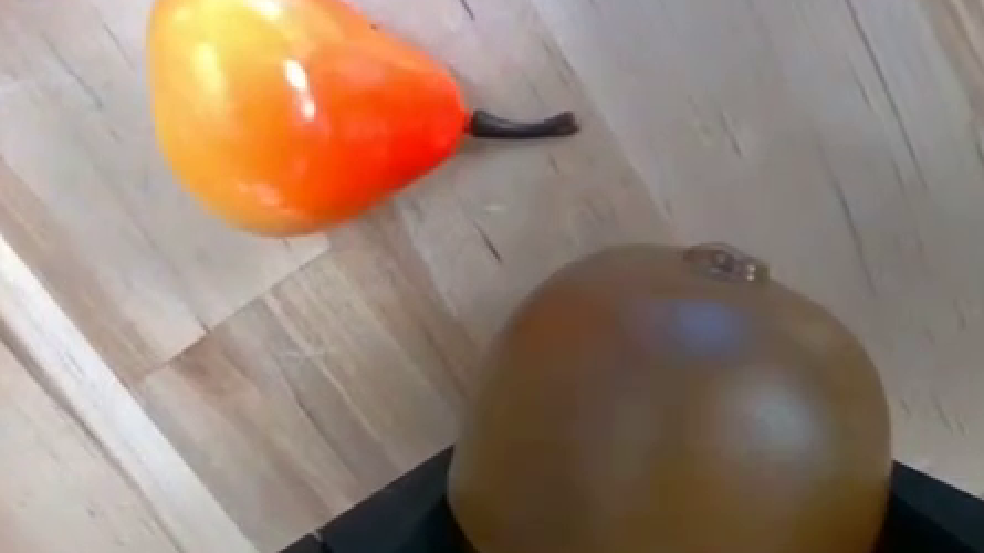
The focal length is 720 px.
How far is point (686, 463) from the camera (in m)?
0.071
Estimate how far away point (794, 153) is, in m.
0.102
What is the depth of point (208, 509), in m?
0.121
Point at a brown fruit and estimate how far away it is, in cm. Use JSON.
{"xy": [671, 487], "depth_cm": 7.1}
